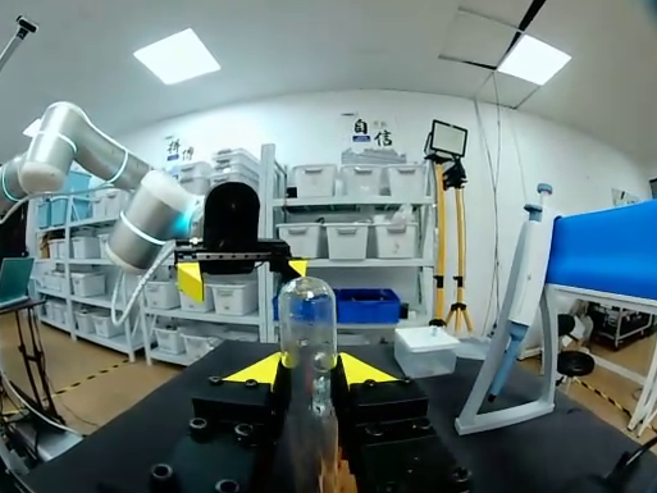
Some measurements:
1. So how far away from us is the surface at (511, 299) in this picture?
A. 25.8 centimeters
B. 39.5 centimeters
A
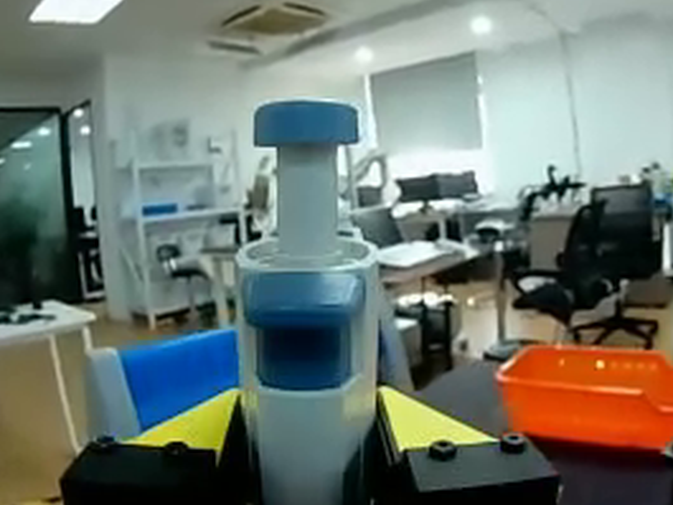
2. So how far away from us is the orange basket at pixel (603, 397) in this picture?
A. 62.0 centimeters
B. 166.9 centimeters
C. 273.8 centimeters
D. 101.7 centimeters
A
